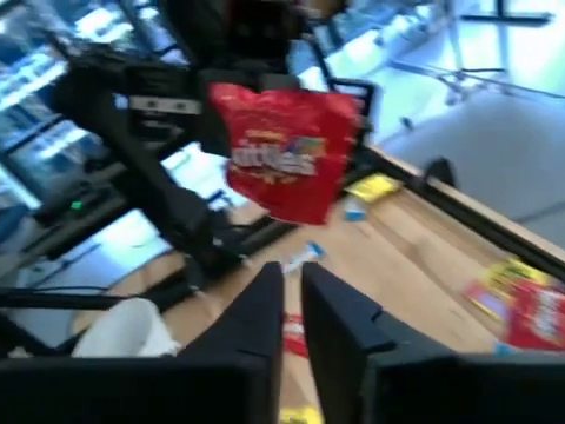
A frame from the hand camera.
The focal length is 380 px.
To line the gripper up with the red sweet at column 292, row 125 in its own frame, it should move 1 cm right and 3 cm up.
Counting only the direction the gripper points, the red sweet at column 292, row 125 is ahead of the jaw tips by 9 cm.
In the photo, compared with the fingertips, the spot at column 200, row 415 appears lower.
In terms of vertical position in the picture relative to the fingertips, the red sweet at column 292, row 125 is further up.
